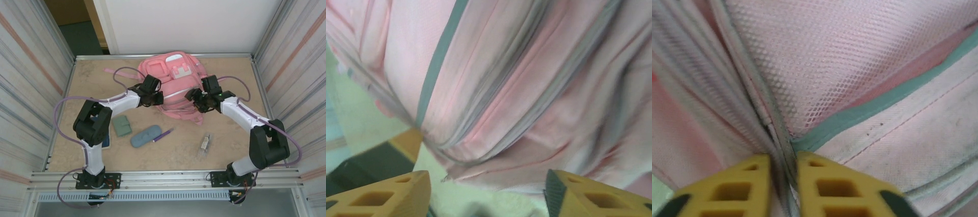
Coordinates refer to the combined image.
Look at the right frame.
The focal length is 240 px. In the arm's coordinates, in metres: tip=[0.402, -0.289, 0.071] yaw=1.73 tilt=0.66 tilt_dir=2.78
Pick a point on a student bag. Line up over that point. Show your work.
Student bag: at (844, 21)
Where the gripper would land: (782, 163)
Offset right in the image ≈ 0.021 m
Offset up in the image ≈ 0.055 m
Image right, in the arm's axes = (cos(yaw), sin(yaw)) = (cos(1.73), sin(1.73)) = (-0.159, 0.987)
Image up, in the arm's axes = (-sin(yaw), cos(yaw)) = (-0.987, -0.159)
Move = offset right × image right + offset up × image up = 0.021 × (-0.159, 0.987) + 0.055 × (-0.987, -0.159) = (-0.058, 0.012) m
New position = tip + move = (0.402, -0.289) + (-0.058, 0.012) = (0.344, -0.277) m
Distance to move = √((-0.058)² + 0.012²) = 0.059 m
Already lined up (within 0.02 m)? 0.059 ≥ 0.02, so no
